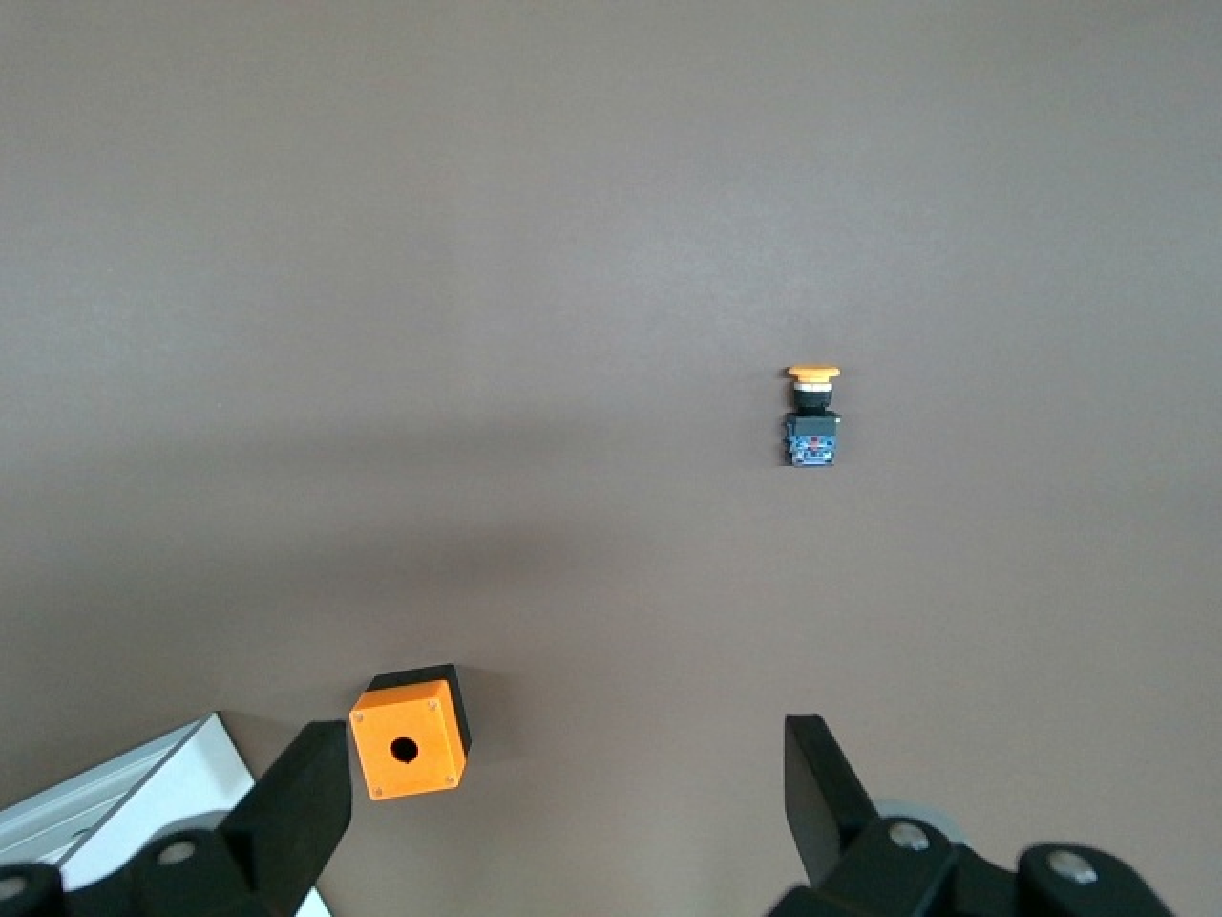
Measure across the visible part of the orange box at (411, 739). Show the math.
Physical size ≈ 9.5 cm
Opposite edges: (401, 673), (420, 792)
Size in the image = √((420 - 401)² + (792 - 673)²) = 121 px
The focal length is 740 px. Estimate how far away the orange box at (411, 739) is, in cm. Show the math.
Depth = focal length · physical size / size in the image = 740 · 9.5 / 121 = 58.1 cm
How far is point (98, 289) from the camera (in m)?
0.574
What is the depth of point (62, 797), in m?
0.601
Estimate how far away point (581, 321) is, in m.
0.580
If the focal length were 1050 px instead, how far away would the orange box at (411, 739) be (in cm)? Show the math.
Depth = focal length · physical size / size in the image = 1050 · 9.5 / 121 = 82.4 cm
